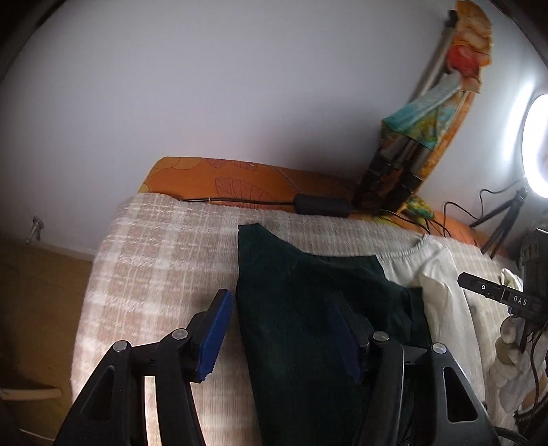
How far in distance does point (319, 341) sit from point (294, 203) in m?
0.14

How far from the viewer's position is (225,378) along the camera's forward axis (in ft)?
0.35

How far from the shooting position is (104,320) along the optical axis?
0.11m

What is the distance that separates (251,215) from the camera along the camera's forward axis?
20.5 centimetres

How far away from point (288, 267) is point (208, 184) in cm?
12.9

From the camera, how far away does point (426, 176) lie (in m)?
0.23

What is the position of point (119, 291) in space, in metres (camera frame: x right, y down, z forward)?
(-0.117, 0.050, 0.124)

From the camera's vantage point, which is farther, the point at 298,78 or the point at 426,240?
the point at 426,240

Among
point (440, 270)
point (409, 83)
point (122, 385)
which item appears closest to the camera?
point (122, 385)

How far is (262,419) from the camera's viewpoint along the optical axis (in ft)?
0.30

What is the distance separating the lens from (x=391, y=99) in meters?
0.20

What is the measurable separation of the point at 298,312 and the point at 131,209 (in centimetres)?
17.9

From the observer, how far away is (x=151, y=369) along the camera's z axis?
0.06m

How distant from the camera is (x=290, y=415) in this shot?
9.3cm

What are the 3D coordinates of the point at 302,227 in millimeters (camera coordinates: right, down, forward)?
(28, 5, 210)

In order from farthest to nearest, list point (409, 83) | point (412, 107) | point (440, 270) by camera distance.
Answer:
point (440, 270), point (409, 83), point (412, 107)

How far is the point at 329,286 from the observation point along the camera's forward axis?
0.521ft

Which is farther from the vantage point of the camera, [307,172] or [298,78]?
[307,172]

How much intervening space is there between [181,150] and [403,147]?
274mm

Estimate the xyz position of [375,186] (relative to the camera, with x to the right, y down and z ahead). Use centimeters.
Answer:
(12.8, -4.7, 24.5)

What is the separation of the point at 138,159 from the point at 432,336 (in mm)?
413

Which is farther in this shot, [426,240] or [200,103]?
[426,240]

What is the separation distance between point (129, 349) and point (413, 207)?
37.1 centimetres
